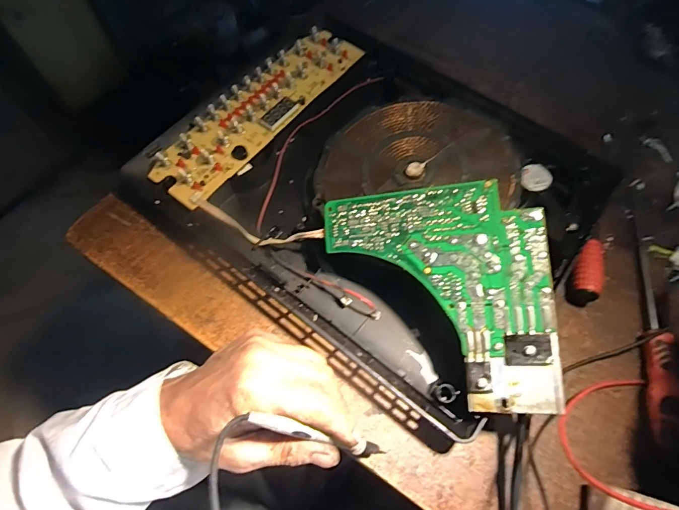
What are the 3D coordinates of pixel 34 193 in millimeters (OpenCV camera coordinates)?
(-987, -200, 1291)

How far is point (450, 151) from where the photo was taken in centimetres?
36.8

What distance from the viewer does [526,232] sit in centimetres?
28.4

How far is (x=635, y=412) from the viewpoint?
318 mm

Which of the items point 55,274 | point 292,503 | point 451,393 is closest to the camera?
point 451,393

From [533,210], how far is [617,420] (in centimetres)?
18.5

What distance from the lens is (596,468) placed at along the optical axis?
0.302m

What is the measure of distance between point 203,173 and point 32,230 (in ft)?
4.205

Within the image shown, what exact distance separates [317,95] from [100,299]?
1076 mm

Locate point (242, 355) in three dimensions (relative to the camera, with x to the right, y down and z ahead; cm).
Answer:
(-6.7, 6.9, 27.4)

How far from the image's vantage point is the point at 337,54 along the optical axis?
45.0 cm

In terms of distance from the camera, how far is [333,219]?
0.330 m

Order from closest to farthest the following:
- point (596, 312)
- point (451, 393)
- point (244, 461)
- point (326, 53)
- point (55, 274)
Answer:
point (244, 461), point (451, 393), point (596, 312), point (326, 53), point (55, 274)

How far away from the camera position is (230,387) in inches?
9.98

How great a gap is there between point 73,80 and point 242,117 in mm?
1224

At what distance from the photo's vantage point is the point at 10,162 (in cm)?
128.2

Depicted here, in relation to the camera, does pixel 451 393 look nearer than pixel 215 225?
Yes

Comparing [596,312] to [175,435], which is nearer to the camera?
[175,435]

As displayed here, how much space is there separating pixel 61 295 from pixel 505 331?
50.97 inches

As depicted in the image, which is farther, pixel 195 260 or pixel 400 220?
pixel 195 260

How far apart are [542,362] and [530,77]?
1.207 ft

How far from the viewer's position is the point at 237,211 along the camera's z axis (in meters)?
0.384

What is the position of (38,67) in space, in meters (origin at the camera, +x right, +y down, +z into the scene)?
(-0.891, -0.555, 1.179)
